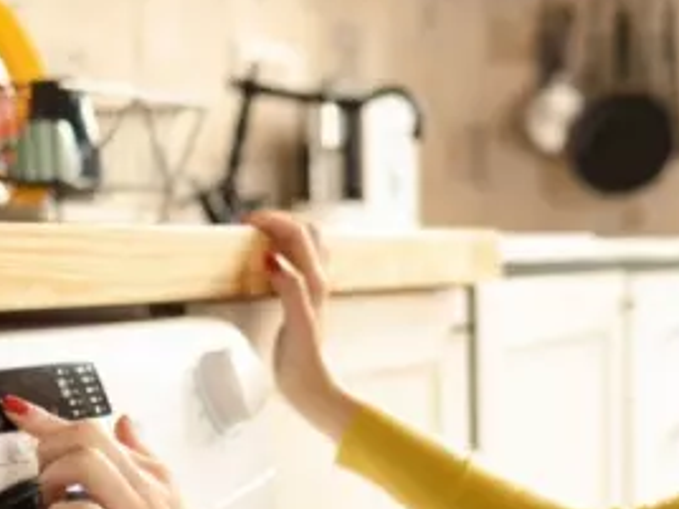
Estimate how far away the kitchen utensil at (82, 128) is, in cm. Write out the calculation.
Edge pixels: (46, 79), (91, 191)
Physical size ≈ 11.1 cm
Apparent size = √((91 - 46)² + (191 - 79)²) = 121 px
Focal length ≈ 1600 px
Depth = focal length × physical size / apparent size = 1600 × 11.1 / 121 = 146.8 cm
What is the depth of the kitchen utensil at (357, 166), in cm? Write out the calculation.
Edge pixels: (376, 88), (376, 227)
Physical size ≈ 21.3 cm
Apparent size = 227 - 88 = 139 px
Depth = focal length × physical size / apparent size = 1600 × 21.3 / 139 = 245.2 cm
